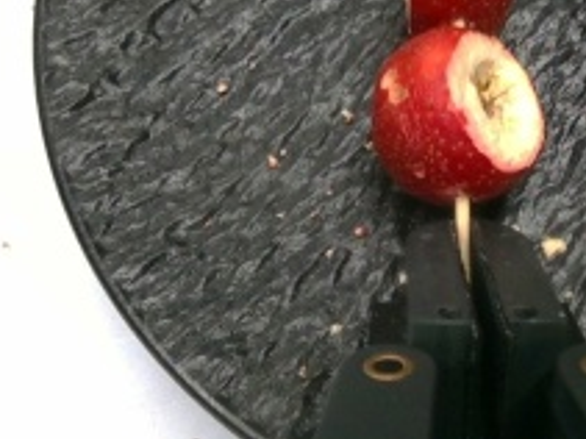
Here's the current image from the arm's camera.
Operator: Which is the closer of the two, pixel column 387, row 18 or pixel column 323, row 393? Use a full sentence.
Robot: Of pixel column 323, row 393 and pixel column 387, row 18, the one nearer the lens is pixel column 323, row 393.
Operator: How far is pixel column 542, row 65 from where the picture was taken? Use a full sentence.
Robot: The distance between the lens and pixel column 542, row 65 is 0.123 m.
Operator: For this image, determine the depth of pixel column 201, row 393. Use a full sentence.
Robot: Pixel column 201, row 393 lies at roughly 0.102 m from the camera.
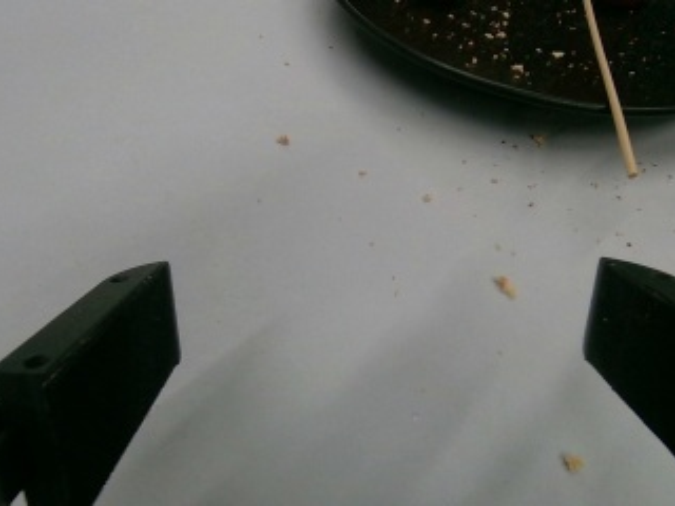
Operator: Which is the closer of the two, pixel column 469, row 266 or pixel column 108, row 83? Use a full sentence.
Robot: Of pixel column 108, row 83 and pixel column 469, row 266, the one nearer the lens is pixel column 469, row 266.
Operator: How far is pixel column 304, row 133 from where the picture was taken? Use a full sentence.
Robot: The distance between the lens and pixel column 304, row 133 is 0.171 m.
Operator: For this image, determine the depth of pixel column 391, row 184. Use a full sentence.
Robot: Pixel column 391, row 184 lies at roughly 0.159 m from the camera.
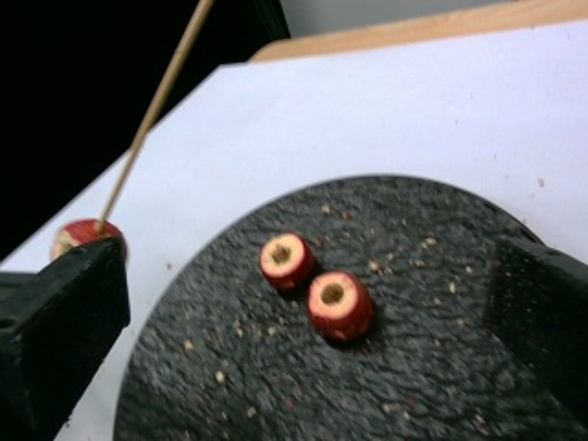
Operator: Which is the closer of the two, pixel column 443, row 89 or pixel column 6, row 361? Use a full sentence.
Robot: Of pixel column 6, row 361 and pixel column 443, row 89, the one nearer the lens is pixel column 6, row 361.
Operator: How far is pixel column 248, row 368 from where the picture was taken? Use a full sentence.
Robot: The distance between the lens and pixel column 248, row 368 is 0.197 m.
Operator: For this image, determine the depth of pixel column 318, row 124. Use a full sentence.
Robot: Pixel column 318, row 124 lies at roughly 0.352 m from the camera.
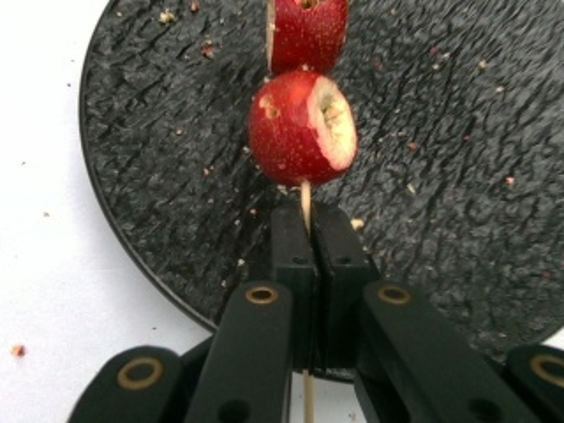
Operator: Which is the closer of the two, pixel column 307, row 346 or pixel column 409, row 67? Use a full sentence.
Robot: Of pixel column 409, row 67 and pixel column 307, row 346, the one nearer the lens is pixel column 307, row 346.
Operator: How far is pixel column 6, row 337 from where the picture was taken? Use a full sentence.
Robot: The distance between the lens and pixel column 6, row 337 is 0.124 m.
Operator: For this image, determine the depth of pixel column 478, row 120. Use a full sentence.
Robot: Pixel column 478, row 120 lies at roughly 0.163 m from the camera.
